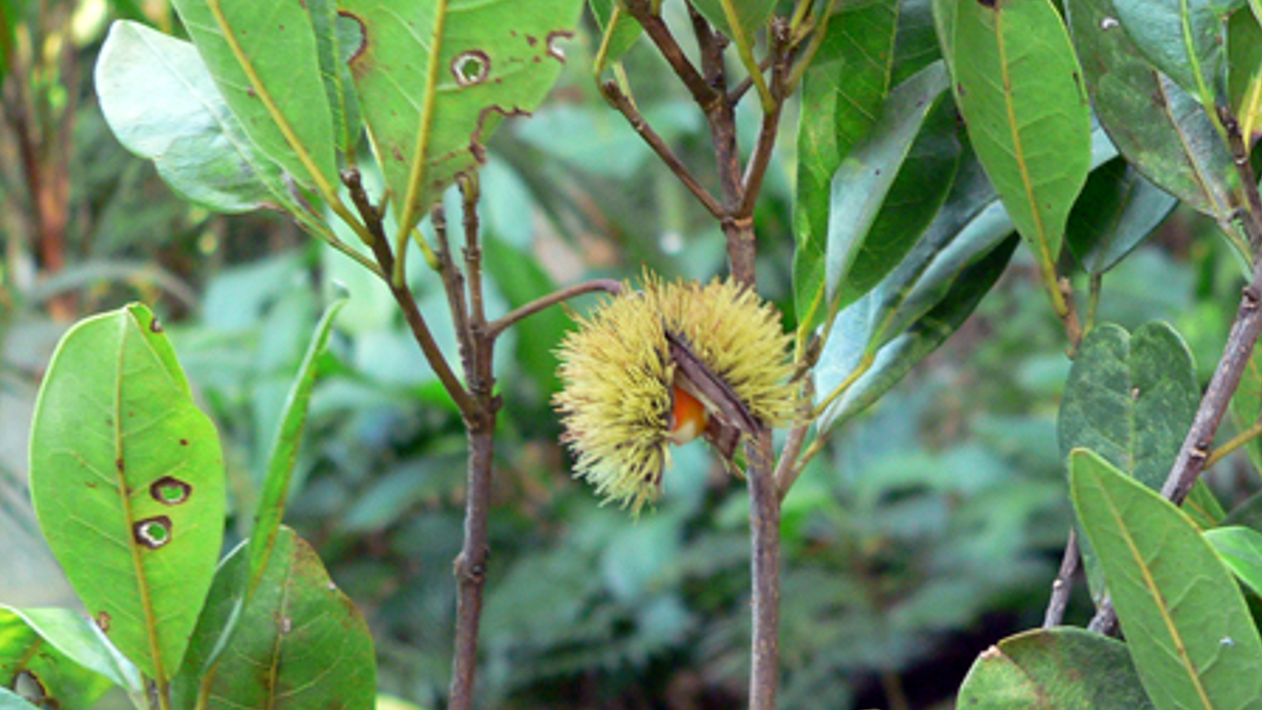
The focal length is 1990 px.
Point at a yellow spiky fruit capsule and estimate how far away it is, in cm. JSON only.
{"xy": [660, 390], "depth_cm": 30.7}
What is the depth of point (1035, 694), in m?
0.296
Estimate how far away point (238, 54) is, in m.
0.274
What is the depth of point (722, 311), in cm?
31.1
